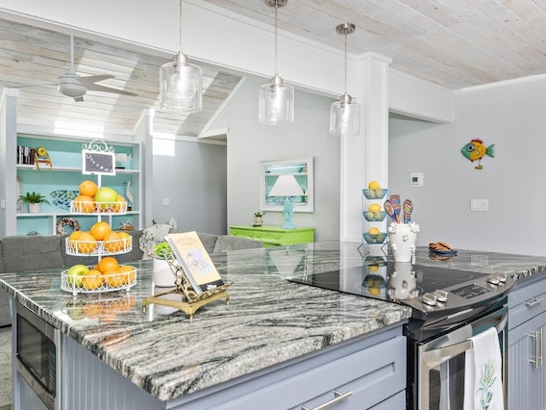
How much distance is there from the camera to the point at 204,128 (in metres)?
7.03

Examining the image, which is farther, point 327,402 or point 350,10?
point 350,10

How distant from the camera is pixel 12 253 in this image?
14.2ft

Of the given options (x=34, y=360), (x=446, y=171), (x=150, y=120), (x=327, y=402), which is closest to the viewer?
(x=327, y=402)

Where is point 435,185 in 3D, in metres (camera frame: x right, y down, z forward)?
(1.77, -0.21, 4.51)

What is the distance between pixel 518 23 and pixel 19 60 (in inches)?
183

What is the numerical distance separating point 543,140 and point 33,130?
235 inches

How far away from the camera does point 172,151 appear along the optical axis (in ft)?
23.2

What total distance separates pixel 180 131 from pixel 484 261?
18.6 ft

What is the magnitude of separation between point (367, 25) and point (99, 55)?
325cm

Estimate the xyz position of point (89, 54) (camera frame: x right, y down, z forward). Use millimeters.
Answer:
(-2020, -1660, 4638)

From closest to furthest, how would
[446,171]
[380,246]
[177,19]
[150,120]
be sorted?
[177,19] → [380,246] → [446,171] → [150,120]

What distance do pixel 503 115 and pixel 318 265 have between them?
3.04 meters

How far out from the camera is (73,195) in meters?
6.19

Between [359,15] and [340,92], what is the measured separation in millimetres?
797

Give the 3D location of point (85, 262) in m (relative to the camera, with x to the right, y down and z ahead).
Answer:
(-2.15, 0.66, 4.82)

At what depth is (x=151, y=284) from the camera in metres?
1.64

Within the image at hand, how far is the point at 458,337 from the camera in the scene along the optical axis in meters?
1.44

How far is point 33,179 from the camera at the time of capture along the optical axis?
582cm

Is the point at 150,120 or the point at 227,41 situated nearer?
the point at 227,41

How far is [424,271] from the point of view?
1890 mm

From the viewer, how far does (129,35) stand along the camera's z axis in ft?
7.30

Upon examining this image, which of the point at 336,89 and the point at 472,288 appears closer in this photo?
the point at 472,288
